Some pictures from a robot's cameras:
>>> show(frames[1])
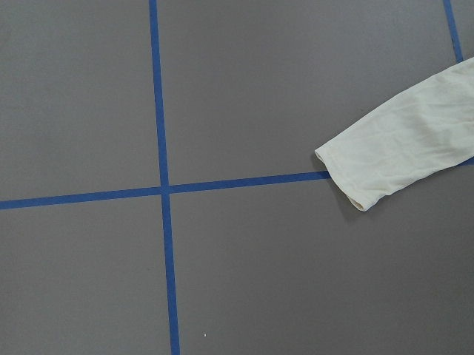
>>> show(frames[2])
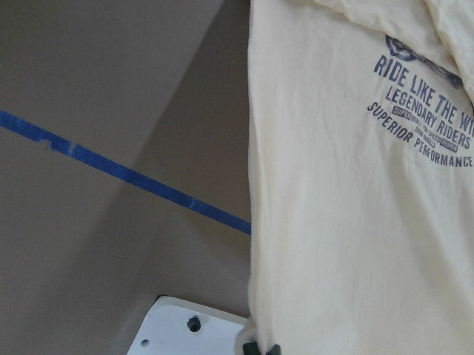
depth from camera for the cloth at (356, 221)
12 inches

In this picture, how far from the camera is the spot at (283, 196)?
9 inches

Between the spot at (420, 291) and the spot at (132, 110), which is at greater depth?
The spot at (420, 291)

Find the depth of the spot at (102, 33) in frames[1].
18 inches

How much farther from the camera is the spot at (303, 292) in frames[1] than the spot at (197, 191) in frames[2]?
5 inches

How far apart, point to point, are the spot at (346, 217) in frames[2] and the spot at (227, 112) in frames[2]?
5 inches

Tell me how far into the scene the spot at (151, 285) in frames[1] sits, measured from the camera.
16 inches

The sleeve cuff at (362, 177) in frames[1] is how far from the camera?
17 inches

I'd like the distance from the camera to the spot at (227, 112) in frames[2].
11 inches

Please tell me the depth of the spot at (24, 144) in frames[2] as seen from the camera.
9 inches

